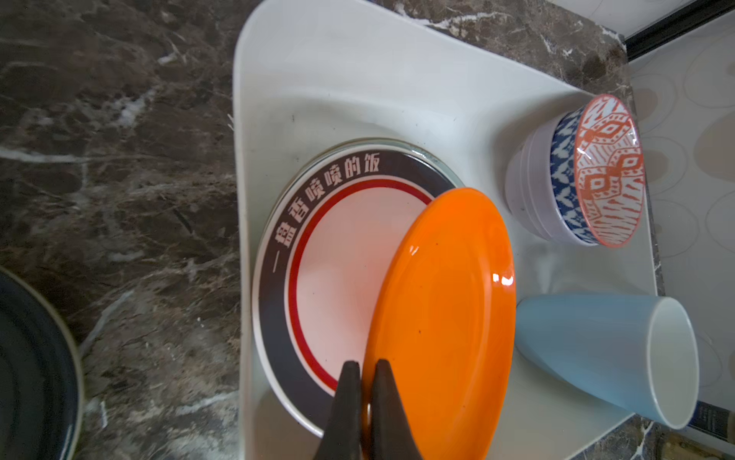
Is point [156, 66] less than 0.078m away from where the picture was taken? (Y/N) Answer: N
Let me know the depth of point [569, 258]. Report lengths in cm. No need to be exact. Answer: 31cm
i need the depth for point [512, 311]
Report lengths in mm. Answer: 174mm
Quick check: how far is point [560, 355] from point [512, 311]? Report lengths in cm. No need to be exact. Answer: 10cm
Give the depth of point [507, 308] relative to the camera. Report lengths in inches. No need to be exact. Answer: 7in
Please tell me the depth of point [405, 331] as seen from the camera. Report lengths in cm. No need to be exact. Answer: 13cm
